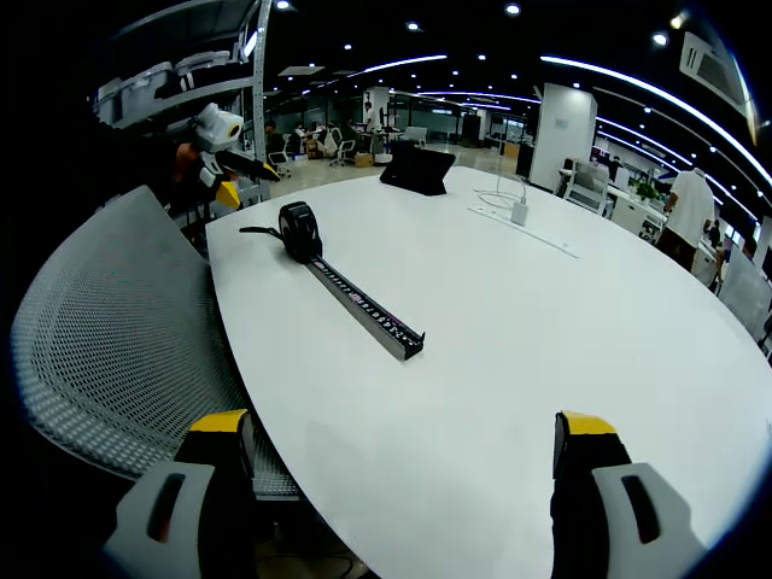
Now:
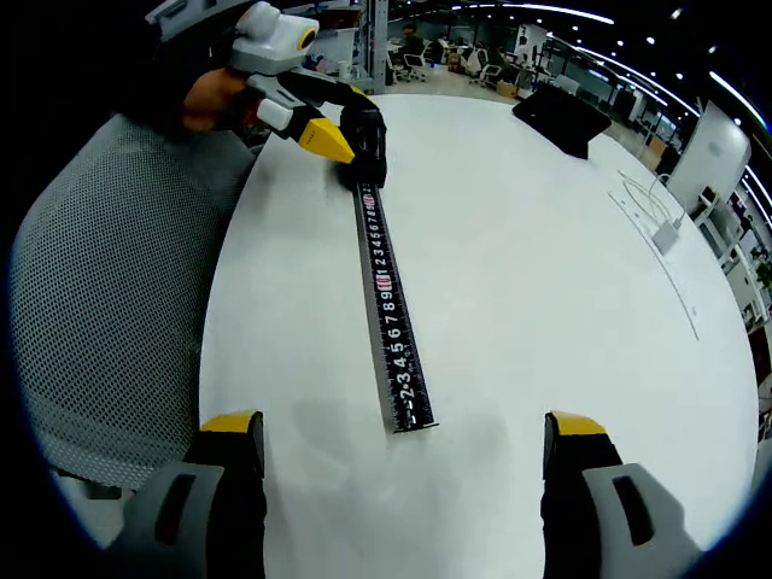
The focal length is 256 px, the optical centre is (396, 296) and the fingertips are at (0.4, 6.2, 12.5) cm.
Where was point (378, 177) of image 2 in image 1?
[317, 250]
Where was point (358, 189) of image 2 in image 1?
[309, 261]
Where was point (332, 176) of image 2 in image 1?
[281, 258]
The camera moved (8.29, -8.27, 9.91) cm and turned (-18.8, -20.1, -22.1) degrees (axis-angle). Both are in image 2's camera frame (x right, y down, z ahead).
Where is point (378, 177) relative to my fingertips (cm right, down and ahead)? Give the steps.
Match in image 1: (317, 250)
Lens distortion: small
With the camera's turn undone = (317, 250) rotated by (18.8, 20.1, 22.1) degrees = (446, 146)
Shift in x = 446 - 378 = 68 px
Pixels from centre = 446 - 396 = 50 px
Depth = (focal length * move right - pixels from centre * move ahead) / shift = (256 * 8.29 - 50 * 9.91) / 68 = (2122.24 - 495.5) / 68 = 1626.74 / 68 = 23.9 cm
Right of the camera: about -1.8 cm
Down from the camera: about -11.9 cm
From the fingertips = (right, down, depth) - fingertips = (-1.8, -11.9, 23.9) - (0.4, 6.2, 12.5) = (-2.2, -18.1, 11.4) cm
Between the fingers? no
